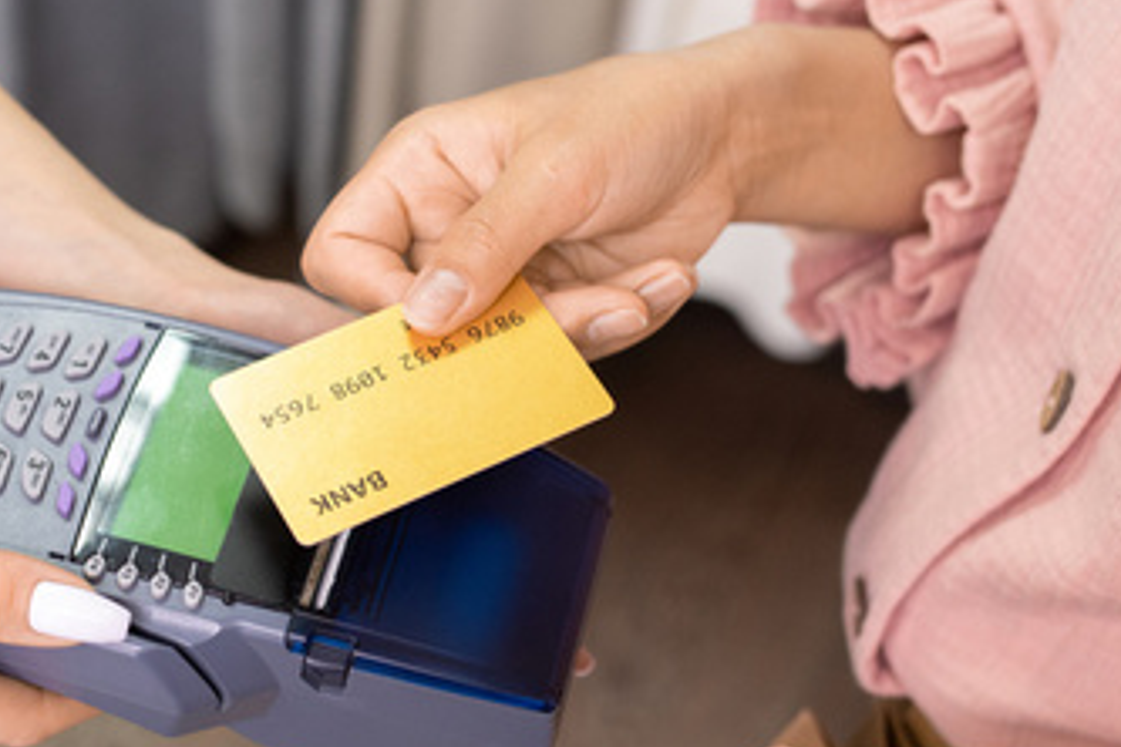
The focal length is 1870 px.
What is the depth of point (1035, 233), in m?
0.489
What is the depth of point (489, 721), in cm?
46.8
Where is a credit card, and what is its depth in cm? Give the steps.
Pixel: (405, 408)
Edges: (247, 449), (587, 361)
Apparent size = √((587 - 247)² + (449 - 361)²) = 351 px
Real size ≈ 8.4 cm
Depth = focal length · real size / apparent size = 1870 · 8.4 / 351 = 44.8 cm
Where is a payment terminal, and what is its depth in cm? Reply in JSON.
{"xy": [217, 543], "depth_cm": 46.1}
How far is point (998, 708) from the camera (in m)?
0.495
